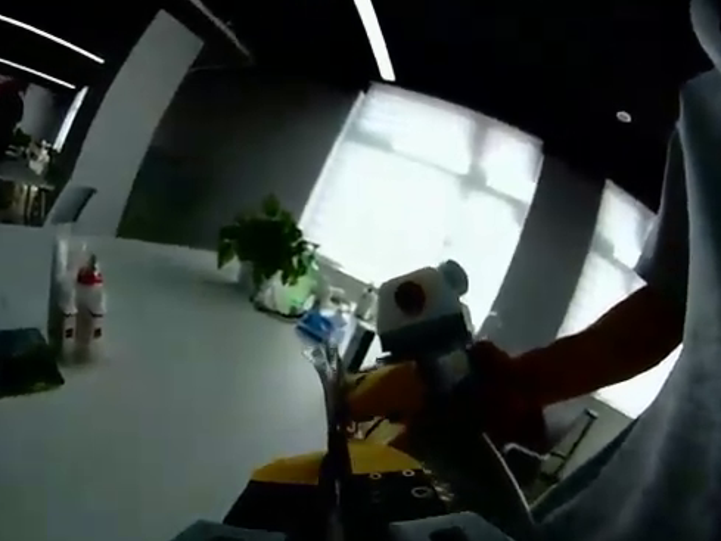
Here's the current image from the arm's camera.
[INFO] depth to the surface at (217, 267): 1.33 m.
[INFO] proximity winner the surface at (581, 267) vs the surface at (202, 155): The surface at (581, 267).
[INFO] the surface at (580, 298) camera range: 2.19 m.
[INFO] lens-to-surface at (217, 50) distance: 2.68 m.
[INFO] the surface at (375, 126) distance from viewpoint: 2.70 m.
